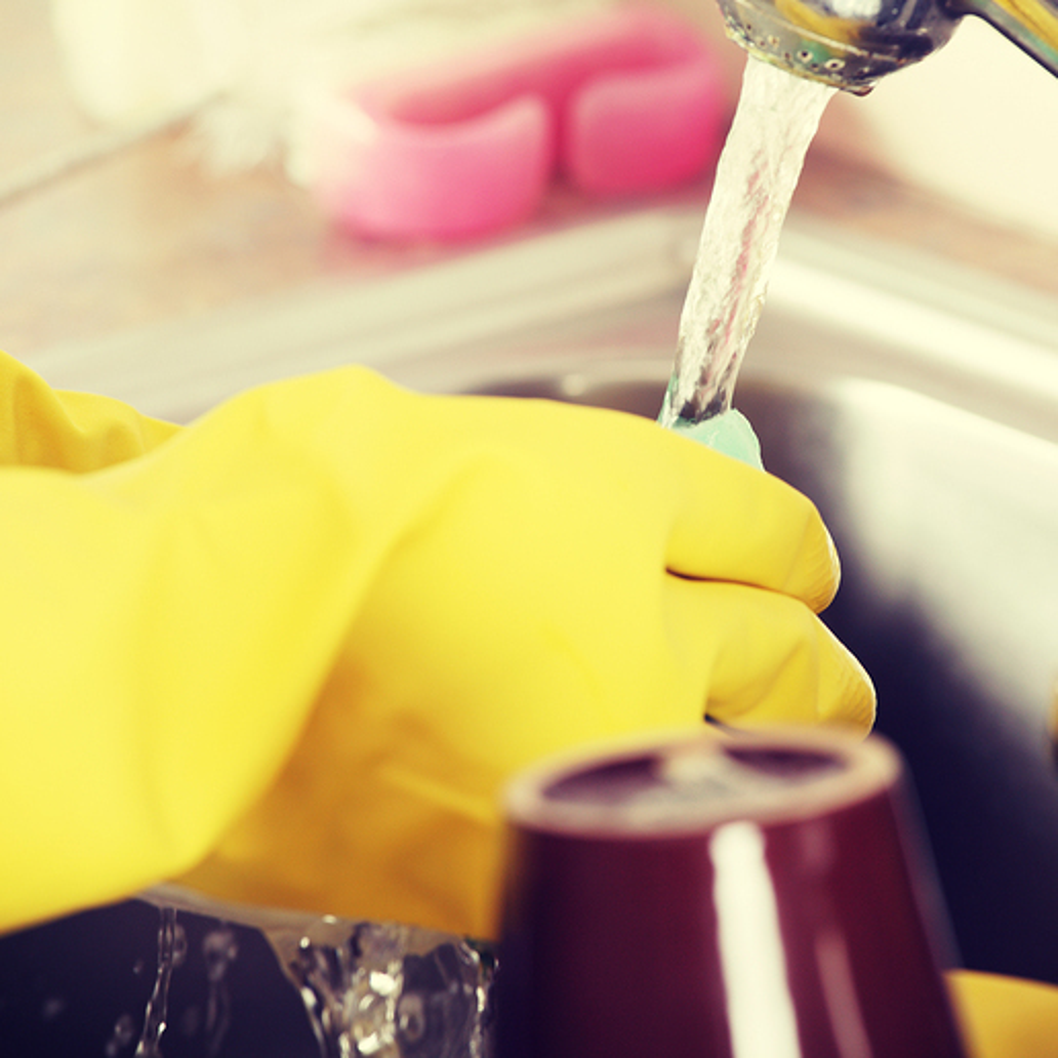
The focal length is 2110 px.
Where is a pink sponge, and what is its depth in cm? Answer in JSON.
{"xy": [521, 130], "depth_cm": 64.3}
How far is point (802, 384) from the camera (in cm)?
57.8
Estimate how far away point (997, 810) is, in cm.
54.8
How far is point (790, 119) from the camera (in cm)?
44.3
